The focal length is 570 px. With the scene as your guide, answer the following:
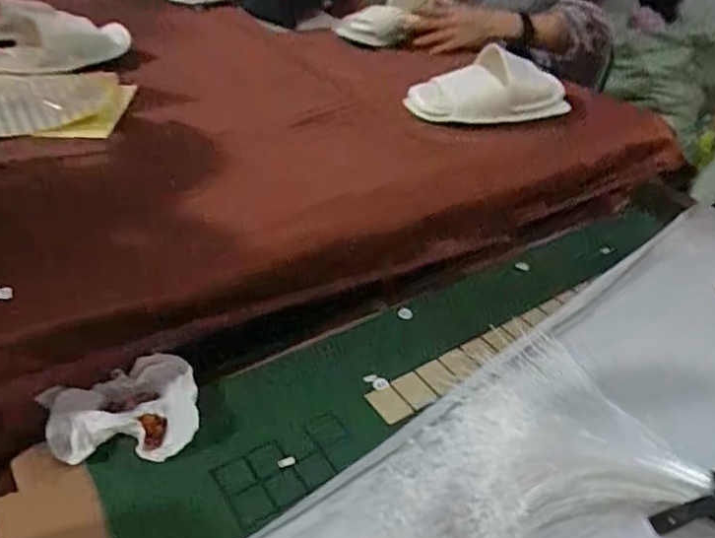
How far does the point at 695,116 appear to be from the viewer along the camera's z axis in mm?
2111

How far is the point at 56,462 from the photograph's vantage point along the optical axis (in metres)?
0.443

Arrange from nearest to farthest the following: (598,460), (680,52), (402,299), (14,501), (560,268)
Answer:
(14,501) → (598,460) → (402,299) → (560,268) → (680,52)

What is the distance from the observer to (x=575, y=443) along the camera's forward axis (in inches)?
18.62

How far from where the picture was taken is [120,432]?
44.9 cm

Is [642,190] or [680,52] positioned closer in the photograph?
[642,190]

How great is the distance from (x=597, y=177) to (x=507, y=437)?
0.425 m

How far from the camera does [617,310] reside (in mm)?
641

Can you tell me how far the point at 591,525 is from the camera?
0.428 meters

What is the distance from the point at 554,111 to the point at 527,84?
60 mm

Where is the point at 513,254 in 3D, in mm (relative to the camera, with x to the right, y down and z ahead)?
(191, -17, 701)

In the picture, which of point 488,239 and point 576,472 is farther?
point 488,239

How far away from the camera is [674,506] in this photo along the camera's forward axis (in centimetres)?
44.6

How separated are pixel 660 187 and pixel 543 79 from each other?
0.775 ft

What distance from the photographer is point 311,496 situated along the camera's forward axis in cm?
43.4

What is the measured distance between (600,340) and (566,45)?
28.76 inches

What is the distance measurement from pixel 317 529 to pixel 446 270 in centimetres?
32.1

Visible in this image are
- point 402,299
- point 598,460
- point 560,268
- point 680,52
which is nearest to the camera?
point 598,460

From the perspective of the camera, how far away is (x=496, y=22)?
1.060m

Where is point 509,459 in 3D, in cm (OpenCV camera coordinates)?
(12.1, 15.2, 45.3)

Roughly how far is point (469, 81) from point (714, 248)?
38.6 centimetres

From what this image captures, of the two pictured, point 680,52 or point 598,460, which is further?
point 680,52

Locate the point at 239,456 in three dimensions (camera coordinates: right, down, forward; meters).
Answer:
(-0.096, 0.153, 0.463)
